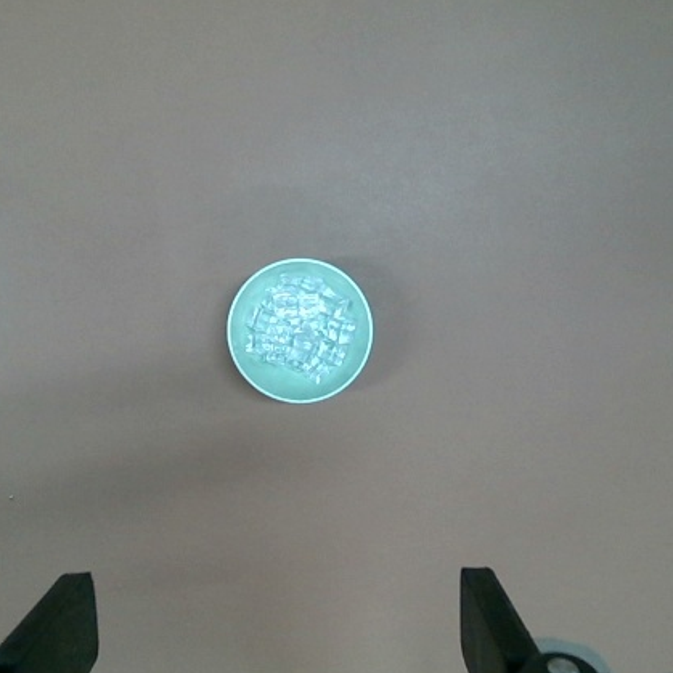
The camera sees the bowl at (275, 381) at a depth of 59.8 centimeters.
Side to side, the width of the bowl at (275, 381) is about 13.5 centimeters.
